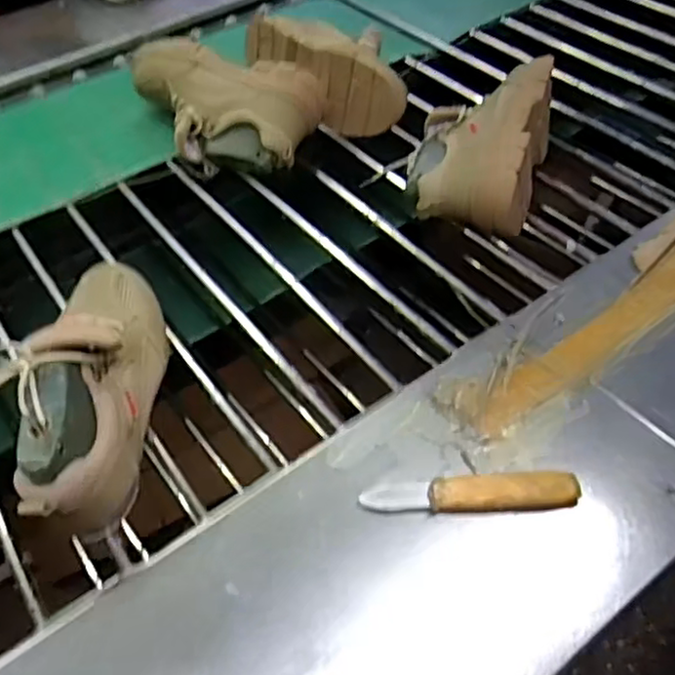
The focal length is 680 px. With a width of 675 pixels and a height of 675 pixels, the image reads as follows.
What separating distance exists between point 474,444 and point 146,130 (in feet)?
2.203

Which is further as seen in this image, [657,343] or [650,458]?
[657,343]

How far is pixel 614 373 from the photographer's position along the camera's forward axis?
59.7cm

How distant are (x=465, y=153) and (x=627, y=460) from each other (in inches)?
15.25

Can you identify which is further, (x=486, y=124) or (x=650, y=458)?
(x=486, y=124)

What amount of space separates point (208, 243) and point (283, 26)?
1.353 ft

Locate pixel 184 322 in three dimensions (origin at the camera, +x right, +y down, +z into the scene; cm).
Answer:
(-25.6, -2.5, 114.4)

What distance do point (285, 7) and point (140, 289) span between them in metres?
0.784

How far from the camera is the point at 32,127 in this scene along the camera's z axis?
98.9 cm

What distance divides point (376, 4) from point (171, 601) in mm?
1133

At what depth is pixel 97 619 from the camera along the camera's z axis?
1.549ft

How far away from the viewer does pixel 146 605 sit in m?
0.479

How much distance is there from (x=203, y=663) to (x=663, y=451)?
383 mm

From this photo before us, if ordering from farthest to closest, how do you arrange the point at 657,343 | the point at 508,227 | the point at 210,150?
the point at 210,150 → the point at 508,227 → the point at 657,343

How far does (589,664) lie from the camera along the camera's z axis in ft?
3.646

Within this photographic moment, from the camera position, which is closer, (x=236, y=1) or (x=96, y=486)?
(x=96, y=486)

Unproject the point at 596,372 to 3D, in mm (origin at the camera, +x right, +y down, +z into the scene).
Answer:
(227, 30, 596)

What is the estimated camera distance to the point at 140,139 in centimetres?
94.9

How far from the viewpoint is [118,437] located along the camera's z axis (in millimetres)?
549

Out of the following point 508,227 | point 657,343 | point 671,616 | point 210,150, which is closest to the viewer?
point 657,343

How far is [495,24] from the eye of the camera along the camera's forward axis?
1.144 m

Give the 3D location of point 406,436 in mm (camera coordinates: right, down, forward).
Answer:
(57, 82, 567)

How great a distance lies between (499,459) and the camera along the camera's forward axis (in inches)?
21.59
